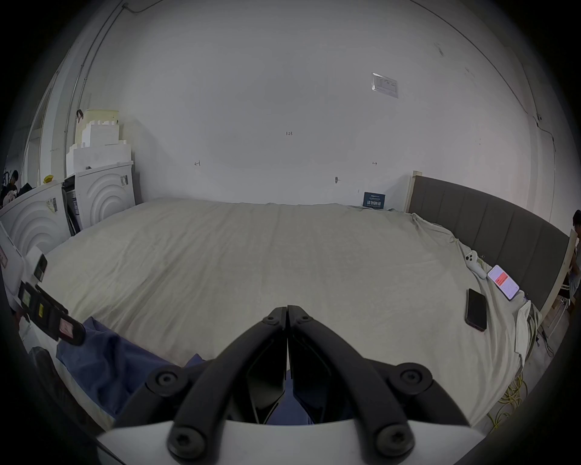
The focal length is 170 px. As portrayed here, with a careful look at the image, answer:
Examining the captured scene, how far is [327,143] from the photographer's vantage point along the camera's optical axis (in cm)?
101.4

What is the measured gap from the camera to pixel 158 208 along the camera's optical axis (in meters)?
0.835

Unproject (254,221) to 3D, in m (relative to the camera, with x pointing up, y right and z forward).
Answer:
(0.050, -0.158, 0.731)

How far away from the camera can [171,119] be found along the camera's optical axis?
2.925 ft

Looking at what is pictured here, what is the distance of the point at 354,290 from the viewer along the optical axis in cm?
36.5

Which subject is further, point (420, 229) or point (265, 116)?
point (265, 116)

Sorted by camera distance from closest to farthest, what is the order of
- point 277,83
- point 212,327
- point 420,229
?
point 212,327, point 420,229, point 277,83

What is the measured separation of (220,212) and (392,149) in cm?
121.7

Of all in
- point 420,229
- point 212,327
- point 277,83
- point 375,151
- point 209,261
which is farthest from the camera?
point 375,151

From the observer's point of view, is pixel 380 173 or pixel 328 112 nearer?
pixel 328 112

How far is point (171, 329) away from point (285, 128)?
114.3cm

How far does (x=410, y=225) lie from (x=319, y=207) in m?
0.539

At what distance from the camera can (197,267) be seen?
1.292 ft

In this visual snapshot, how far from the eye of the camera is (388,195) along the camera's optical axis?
114.5 cm

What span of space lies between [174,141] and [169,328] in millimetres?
1294

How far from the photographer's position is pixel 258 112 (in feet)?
3.048

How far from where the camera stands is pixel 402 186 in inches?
43.95

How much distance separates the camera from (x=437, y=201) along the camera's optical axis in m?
0.769

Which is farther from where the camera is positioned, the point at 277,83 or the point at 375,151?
the point at 375,151

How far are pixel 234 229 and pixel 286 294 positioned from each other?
37.4cm

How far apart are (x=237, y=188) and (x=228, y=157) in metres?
0.227

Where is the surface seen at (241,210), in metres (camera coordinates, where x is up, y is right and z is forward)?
(0.116, -0.258, 0.871)

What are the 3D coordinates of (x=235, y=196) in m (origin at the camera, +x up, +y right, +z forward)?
(0.257, -0.381, 1.140)
